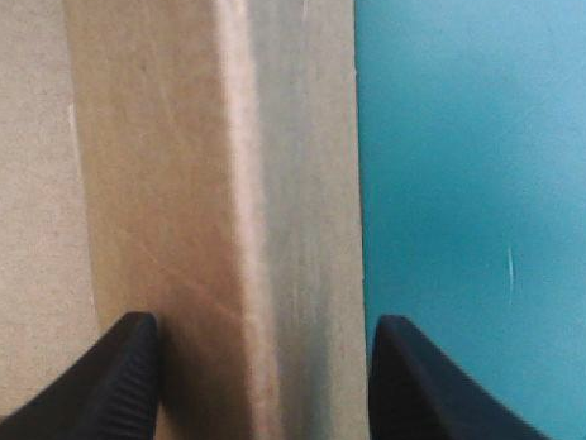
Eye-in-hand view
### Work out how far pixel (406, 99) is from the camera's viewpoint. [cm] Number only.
17.8

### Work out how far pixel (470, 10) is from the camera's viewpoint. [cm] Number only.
17.0

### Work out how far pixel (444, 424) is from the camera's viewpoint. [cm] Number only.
8.4

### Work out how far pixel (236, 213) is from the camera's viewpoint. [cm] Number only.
8.6

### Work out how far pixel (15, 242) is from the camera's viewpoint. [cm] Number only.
21.1

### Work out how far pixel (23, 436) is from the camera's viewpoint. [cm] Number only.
7.6

